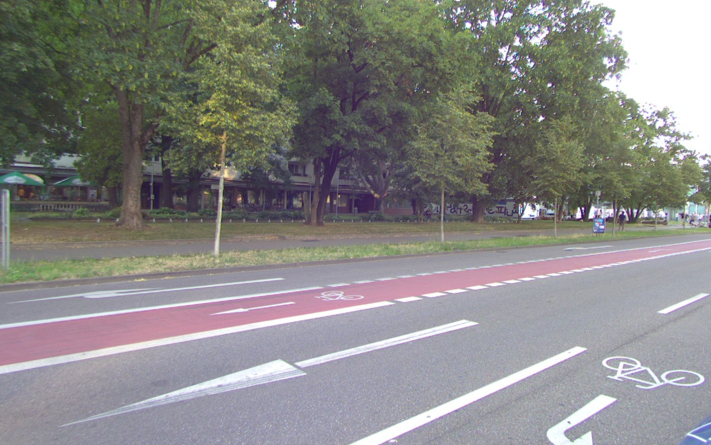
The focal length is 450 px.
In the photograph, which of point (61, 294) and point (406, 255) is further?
point (406, 255)

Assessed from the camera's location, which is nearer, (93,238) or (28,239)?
(28,239)

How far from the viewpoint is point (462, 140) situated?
17.9 metres

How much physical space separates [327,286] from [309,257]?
4.23 m

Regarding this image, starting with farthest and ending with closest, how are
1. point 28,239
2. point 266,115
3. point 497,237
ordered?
point 497,237, point 28,239, point 266,115

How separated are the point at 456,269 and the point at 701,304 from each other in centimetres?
510

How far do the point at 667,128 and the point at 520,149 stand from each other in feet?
122

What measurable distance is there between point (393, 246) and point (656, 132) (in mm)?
44637

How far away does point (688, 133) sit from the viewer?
52.7 m

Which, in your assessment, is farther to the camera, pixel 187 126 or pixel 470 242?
pixel 470 242

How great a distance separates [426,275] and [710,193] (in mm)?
55428

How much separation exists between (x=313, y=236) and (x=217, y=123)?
8.78 metres

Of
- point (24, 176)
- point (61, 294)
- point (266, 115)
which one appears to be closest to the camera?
point (61, 294)

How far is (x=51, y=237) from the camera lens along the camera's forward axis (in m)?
14.0

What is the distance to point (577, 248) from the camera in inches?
781

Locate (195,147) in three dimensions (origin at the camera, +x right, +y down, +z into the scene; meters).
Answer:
(-4.34, -1.96, 11.90)

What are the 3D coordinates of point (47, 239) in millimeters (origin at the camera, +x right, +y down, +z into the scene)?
(-9668, 503, 13766)

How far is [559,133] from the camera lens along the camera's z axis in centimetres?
2628

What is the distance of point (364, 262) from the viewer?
13345mm

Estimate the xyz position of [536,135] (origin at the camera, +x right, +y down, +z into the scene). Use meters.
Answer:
(11.07, -5.12, 27.46)

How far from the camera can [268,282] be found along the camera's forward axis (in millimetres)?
9190

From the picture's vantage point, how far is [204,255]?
1267 centimetres

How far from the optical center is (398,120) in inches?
747
